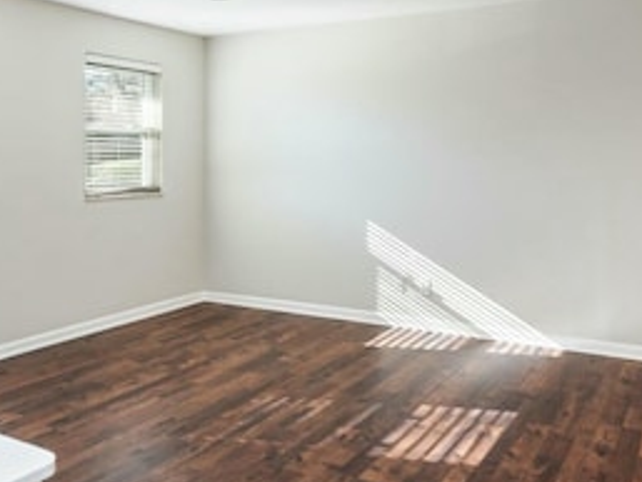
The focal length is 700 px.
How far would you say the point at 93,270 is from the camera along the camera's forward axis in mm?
4916

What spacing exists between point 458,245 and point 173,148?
2.37 meters

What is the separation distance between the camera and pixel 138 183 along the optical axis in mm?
5423

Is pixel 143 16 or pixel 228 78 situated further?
pixel 228 78

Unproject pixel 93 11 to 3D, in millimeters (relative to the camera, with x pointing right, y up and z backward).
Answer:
(-1641, 1652, -4649)

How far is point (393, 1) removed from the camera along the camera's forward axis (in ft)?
15.3

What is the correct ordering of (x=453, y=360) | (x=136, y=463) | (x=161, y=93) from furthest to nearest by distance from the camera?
(x=161, y=93) → (x=453, y=360) → (x=136, y=463)

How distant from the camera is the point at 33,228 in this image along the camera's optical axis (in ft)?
14.3

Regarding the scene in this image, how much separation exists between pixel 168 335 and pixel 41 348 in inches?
35.2

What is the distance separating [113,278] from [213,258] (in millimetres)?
1160

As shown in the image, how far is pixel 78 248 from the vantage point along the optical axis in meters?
4.76

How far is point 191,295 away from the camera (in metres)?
5.97

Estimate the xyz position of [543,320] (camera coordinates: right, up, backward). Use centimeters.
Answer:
(144, -50, -504)

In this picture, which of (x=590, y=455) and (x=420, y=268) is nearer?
(x=590, y=455)

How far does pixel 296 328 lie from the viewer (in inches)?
209

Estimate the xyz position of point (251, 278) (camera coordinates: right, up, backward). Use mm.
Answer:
(-633, -293, -5973)

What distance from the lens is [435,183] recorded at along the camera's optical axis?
5.20 metres

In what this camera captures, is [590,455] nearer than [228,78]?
Yes

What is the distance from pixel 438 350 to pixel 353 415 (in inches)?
53.8

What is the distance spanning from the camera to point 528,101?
16.0 ft

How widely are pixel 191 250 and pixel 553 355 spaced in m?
2.89

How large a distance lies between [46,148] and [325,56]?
2.31 meters

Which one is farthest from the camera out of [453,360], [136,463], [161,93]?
[161,93]
